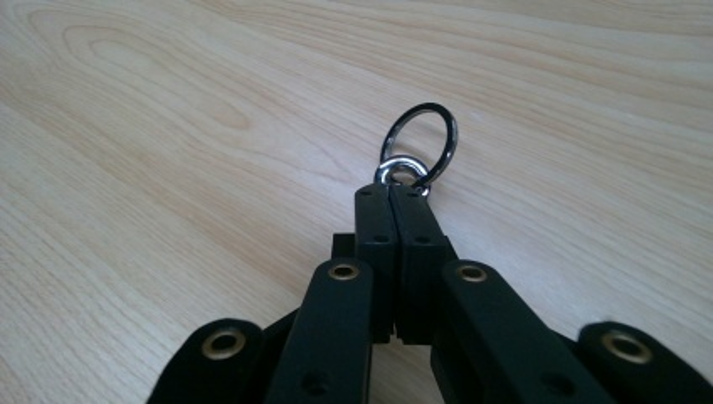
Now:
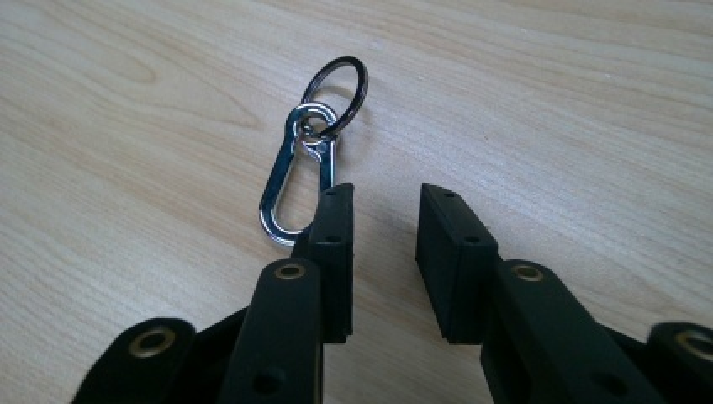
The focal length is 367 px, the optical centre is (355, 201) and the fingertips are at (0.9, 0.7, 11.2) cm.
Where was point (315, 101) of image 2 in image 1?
[406, 156]
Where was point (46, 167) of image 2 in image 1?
[126, 199]
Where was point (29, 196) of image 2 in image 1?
[103, 226]
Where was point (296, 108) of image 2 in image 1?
[386, 162]
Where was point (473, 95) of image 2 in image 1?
[581, 173]
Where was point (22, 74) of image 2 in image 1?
[121, 110]
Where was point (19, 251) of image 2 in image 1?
[79, 284]
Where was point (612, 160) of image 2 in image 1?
out of view
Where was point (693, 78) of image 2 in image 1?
out of view
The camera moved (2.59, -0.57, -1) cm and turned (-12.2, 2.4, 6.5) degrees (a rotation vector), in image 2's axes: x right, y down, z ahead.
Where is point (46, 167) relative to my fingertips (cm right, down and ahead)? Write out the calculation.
Match in image 1: (126, 199)
Lens distortion: small
Without the rotation = (126, 199) rotated by (12.2, -2.4, -6.5) degrees = (97, 147)
Disparity in x = 97 - 46 = 51 px
Pixels from centre = 97 - 355 = -258 px
Depth = (focal length * move right - pixels from centre * move ahead) / disparity = (367 * 2.59 - (-258) * (-1)) / 51 = (950.53 - 258) / 51 = 692.53 / 51 = 13.6 cm
Right of the camera ≈ -11.6 cm
Down from the camera ≈ -1.3 cm
From the fingertips = (right, down, depth) - fingertips = (-11.6, -1.3, 13.6) - (0.9, 0.7, 11.2) = (-12.5, -2.0, 2.4) cm
Would the fingertips close on that exact spot? no
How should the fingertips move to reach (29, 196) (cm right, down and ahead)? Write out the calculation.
Match in image 1: (103, 226)
Lens distortion: small
Without the rotation = (103, 226) rotated by (12.2, -2.4, -6.5) degrees = (80, 178)
Disparity in x = 80 - 29 = 51 px
Pixels from centre = 80 - 355 = -275 px
Depth = (focal length * move right - pixels from centre * move ahead) / disparity = (367 * 2.59 - (-275) * (-1)) / 51 = (950.53 - 275) / 51 = 675.53 / 51 = 13.2 cm
Right of the camera ≈ -11.9 cm
Down from the camera ≈ -0.2 cm
From the fingertips = (right, down, depth) - fingertips = (-11.9, -0.2, 13.2) - (0.9, 0.7, 11.2) = (-12.8, -0.9, 2.0) cm
Would the fingertips close on that exact spot? no
